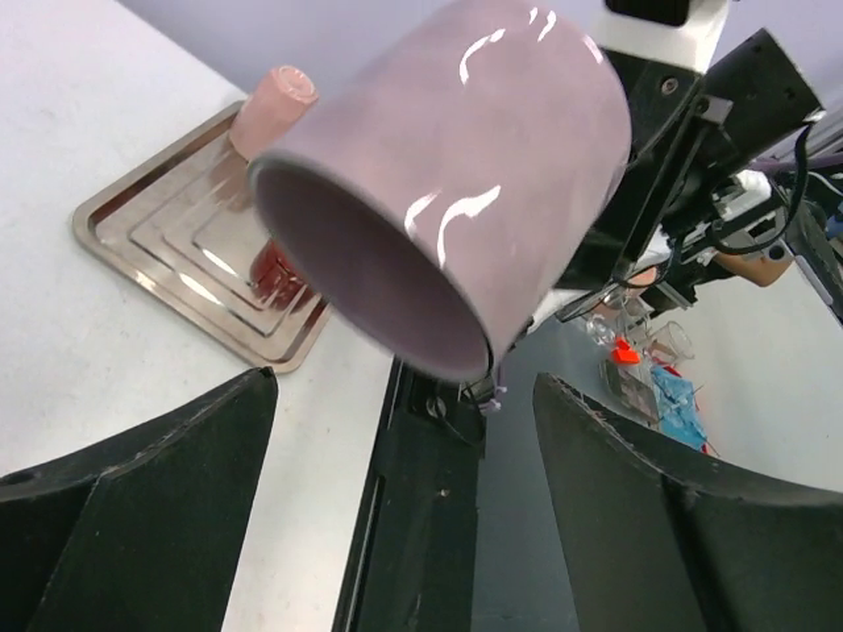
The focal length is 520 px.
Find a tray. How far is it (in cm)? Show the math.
Position in the image: (177, 227)
Opposite edges: (151, 160), (291, 370)
Apparent size = √((291 - 151)² + (370 - 160)²) = 252 px
Physical size ≈ 27.7 cm
Depth = focal length × physical size / apparent size = 520 × 27.7 / 252 = 57.2 cm
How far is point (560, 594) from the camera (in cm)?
63.5
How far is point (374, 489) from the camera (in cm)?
54.7
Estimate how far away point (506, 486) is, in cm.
66.8
